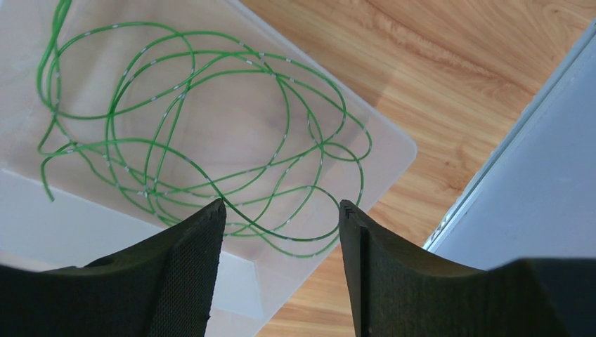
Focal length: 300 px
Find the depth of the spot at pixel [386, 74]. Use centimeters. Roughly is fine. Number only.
19
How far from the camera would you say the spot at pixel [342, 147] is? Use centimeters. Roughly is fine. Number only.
21
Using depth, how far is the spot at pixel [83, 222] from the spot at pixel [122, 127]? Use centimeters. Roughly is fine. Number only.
6
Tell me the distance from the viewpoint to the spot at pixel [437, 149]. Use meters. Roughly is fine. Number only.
0.23
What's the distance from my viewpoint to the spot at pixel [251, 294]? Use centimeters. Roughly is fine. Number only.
21
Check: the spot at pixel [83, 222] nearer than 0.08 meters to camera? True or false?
False
